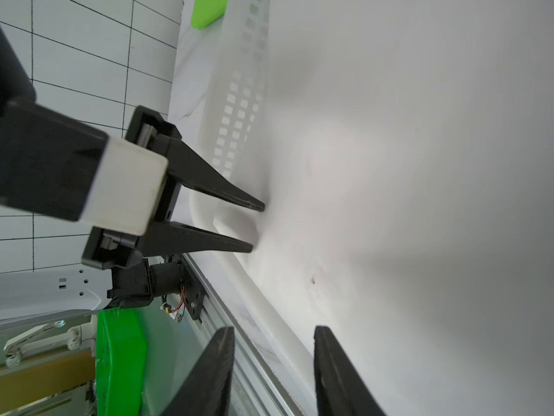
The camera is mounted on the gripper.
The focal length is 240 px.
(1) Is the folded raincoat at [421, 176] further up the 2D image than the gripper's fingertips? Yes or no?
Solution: Yes.
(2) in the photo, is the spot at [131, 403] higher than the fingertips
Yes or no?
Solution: No.
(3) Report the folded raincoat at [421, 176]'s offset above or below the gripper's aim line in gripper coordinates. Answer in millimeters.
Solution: Move the gripper 44 millimeters up.
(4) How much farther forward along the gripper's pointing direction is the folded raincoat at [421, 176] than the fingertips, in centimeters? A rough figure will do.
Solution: 6 centimeters ahead.
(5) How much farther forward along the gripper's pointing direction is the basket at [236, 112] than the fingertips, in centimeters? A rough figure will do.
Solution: 18 centimeters ahead.
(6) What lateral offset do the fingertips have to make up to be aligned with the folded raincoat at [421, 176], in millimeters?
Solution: Best guess: 77 millimeters right.
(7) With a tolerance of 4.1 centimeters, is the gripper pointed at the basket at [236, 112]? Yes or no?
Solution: no
